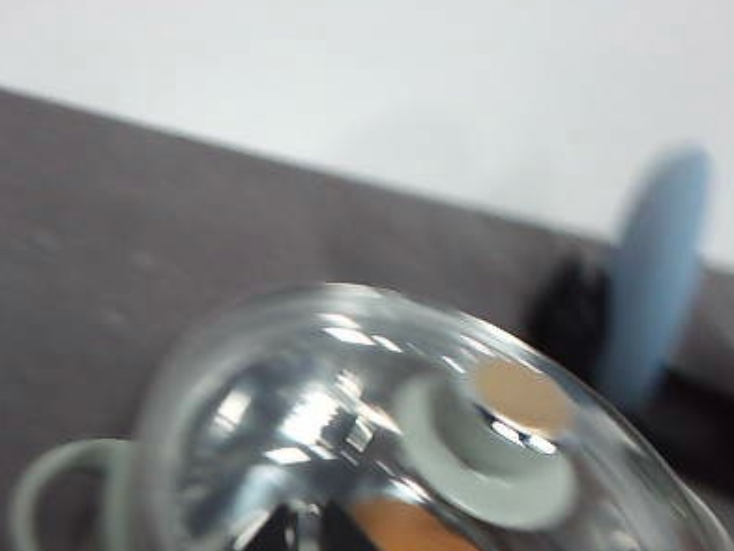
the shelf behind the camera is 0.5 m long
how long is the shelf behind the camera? the shelf is 0.5 m long.
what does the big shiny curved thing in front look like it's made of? clear glass or plastic
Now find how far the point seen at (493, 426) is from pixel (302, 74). About 21.4 in.
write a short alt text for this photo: a blurry close-up of a shiny, see-through rounded object on a dark grey surface.
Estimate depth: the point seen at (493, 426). About 11.3 in.
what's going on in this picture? a camera is looking closely at a clear, curved object with bright reflections, with a pale green loop to its left and a blurry blue rounded thing behind it on the right.
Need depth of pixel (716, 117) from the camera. About 35.1 in.
